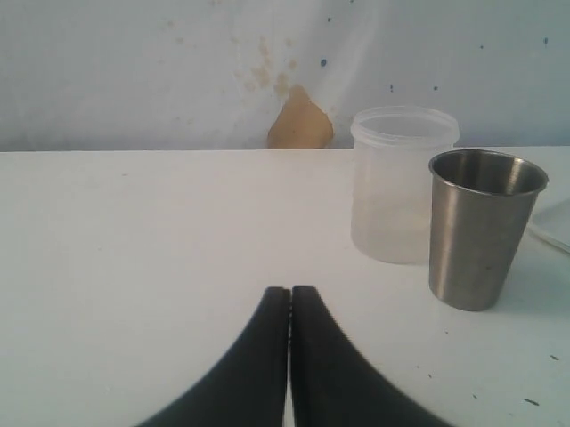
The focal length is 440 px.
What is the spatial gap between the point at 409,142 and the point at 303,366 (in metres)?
0.320

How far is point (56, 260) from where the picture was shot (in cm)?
45.2

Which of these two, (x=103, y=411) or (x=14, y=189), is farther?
(x=14, y=189)

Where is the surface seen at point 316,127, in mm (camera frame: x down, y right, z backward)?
(-112, 56, -740)

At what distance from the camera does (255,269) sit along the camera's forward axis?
427mm

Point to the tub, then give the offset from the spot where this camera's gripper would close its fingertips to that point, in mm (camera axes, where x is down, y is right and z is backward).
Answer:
(393, 182), offset (-42, 97, -275)

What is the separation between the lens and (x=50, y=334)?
1.185 feet

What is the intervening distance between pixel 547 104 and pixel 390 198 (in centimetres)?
47.4

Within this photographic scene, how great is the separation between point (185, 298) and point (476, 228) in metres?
0.249

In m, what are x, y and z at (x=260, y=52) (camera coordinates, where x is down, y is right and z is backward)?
(-0.220, -0.036, -0.683)

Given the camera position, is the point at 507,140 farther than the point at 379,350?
Yes

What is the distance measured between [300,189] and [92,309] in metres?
0.297

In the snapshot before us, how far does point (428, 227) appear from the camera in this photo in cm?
41.5

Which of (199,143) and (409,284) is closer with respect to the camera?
(409,284)

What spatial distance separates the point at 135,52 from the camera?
2.254 feet

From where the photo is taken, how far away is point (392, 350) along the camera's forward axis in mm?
333

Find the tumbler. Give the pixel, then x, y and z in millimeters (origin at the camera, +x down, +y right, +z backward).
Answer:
(480, 227), at (25, 143, -322)

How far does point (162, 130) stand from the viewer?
74.6 cm

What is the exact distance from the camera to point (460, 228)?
329mm
